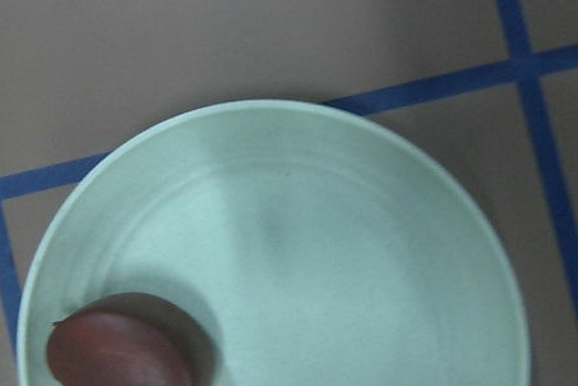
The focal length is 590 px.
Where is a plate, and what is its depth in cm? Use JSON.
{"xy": [345, 276], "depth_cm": 25.0}
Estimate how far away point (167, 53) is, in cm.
25.7
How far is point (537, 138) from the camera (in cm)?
25.0
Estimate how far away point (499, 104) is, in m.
0.25
